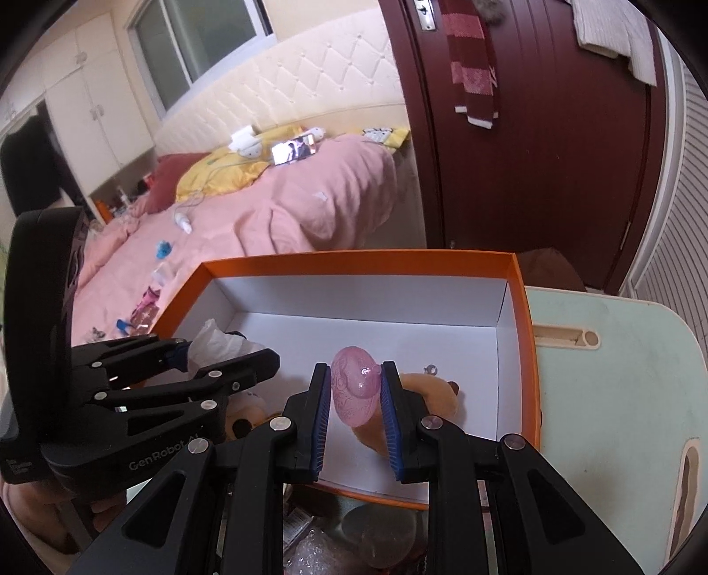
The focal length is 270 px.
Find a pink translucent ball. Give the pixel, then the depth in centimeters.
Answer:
(356, 391), 11.6 centimeters

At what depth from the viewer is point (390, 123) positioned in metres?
0.718

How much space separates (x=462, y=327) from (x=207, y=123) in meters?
1.485

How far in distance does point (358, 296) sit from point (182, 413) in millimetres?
138

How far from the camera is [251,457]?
0.061 m

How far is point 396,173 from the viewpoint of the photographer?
75.4cm

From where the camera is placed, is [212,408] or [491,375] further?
[491,375]

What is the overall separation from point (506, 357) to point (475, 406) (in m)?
0.036

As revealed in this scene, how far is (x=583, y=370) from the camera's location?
0.135m

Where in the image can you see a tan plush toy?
(436, 389)

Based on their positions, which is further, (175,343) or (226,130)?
(226,130)

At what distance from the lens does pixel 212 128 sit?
1.033m

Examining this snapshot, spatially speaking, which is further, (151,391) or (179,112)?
(179,112)

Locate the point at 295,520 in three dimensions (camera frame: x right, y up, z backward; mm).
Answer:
(-30, -110, -101)

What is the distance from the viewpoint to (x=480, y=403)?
147 mm

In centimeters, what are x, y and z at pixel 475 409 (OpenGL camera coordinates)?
(7.3, -6.6, -14.5)

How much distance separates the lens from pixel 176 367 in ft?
0.469

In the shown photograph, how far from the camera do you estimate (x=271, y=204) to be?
0.529 metres

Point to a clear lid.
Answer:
(376, 534)

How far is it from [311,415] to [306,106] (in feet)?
3.359
